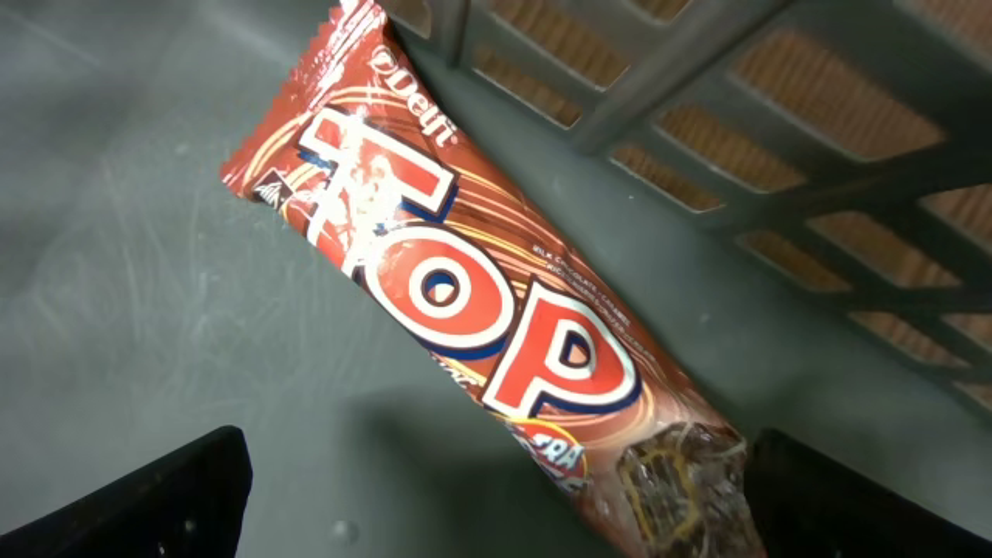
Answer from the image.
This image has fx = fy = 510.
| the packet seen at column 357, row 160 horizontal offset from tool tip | 2.9 centimetres to the left |
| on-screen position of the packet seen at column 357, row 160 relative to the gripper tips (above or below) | above |
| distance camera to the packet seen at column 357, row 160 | 10.5 centimetres |
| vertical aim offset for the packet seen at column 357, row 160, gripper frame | 4.8 centimetres up |
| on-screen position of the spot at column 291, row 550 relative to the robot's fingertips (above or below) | below |
